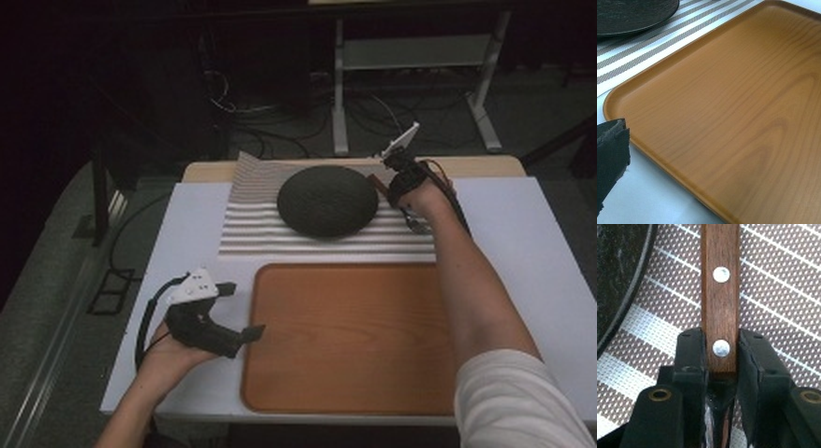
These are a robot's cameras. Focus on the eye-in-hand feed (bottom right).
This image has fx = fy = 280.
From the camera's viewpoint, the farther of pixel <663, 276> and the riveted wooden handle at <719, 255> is pixel <663, 276>.
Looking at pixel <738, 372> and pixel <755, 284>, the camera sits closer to pixel <738, 372>.
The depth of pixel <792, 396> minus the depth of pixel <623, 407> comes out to -4.3 centimetres.
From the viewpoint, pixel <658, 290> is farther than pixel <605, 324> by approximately 2.5 centimetres.
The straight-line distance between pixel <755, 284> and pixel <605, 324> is 6.3 centimetres.
